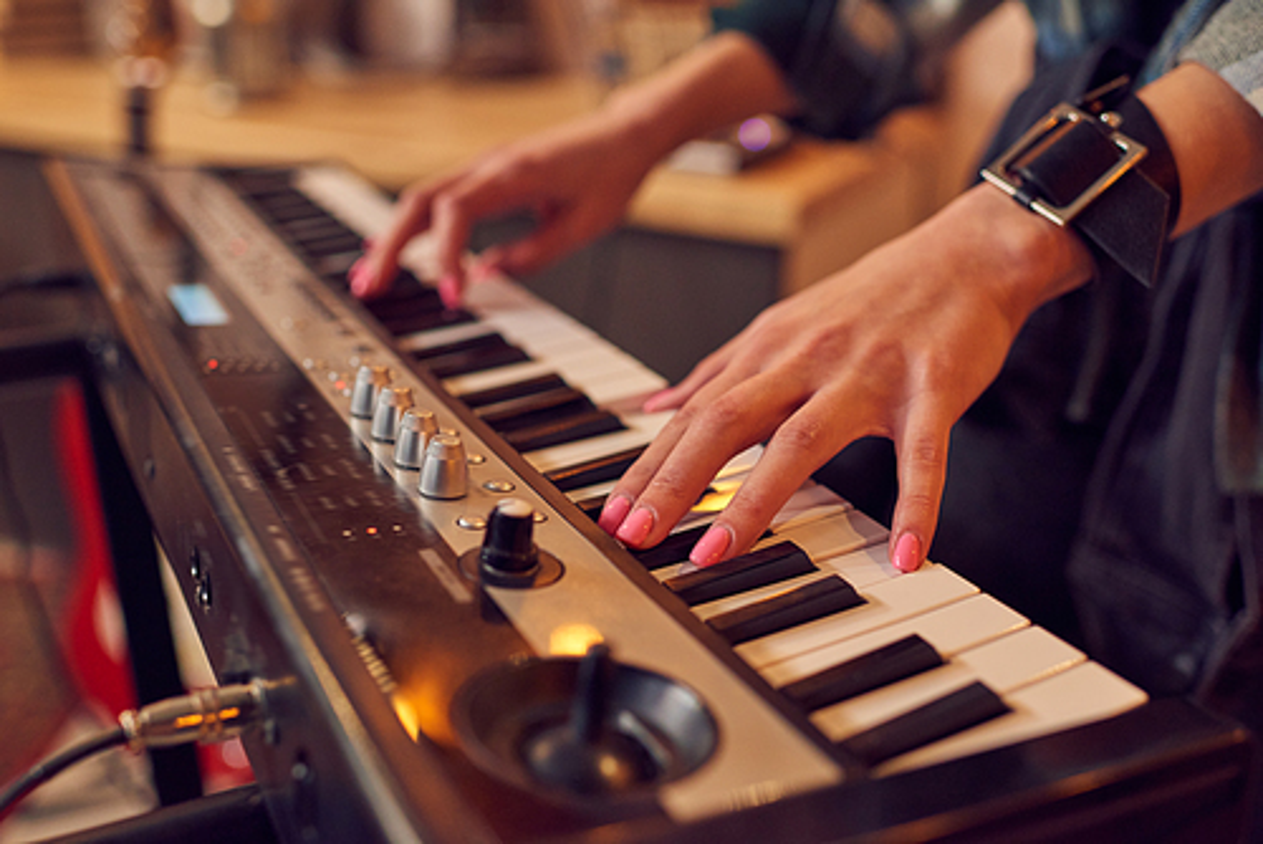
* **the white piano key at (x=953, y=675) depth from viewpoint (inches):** 21.5
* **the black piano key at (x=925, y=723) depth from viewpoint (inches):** 20.5
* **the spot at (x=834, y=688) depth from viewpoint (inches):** 21.1
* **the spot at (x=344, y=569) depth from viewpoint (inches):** 22.6
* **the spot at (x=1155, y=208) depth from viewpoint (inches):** 26.8
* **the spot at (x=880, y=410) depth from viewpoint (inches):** 26.0
